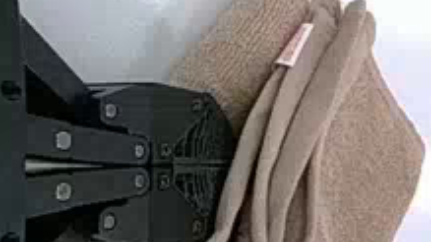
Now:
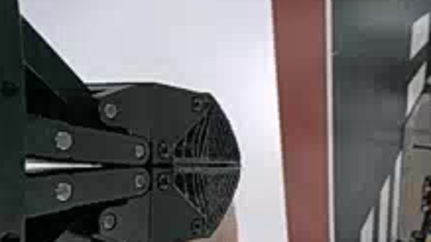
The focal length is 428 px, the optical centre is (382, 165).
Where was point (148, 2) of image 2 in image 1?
out of view
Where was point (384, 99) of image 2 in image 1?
out of view
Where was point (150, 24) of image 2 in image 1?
out of view
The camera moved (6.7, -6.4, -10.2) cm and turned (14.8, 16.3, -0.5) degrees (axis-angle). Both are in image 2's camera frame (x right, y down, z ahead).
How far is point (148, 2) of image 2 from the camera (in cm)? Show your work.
Match in image 1: out of view, so can't triangulate
Depth by eye ~ 31.2 cm
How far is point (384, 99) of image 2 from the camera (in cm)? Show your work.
Match in image 1: out of view, so can't triangulate
Depth by eye ~ 517.9 cm
